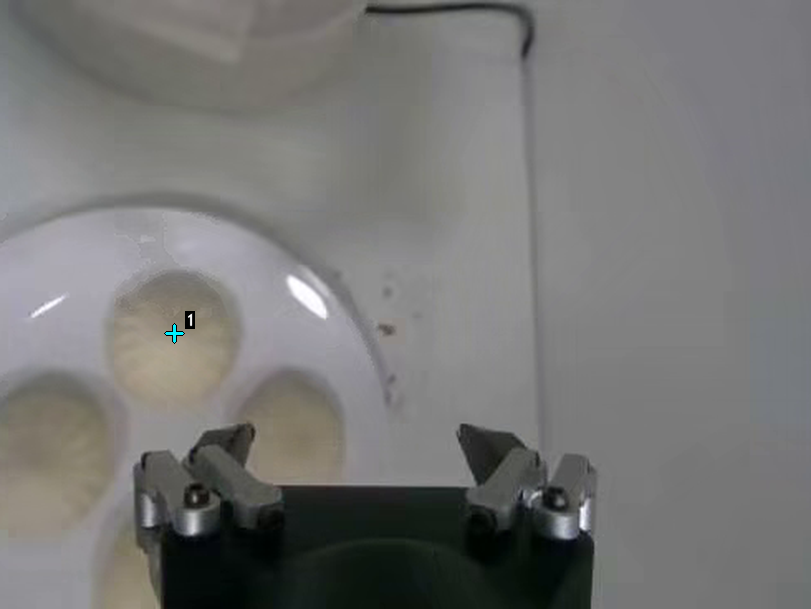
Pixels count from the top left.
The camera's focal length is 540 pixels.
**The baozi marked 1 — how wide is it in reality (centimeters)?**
8.6 centimetres

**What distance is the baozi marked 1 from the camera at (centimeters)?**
36.4 centimetres

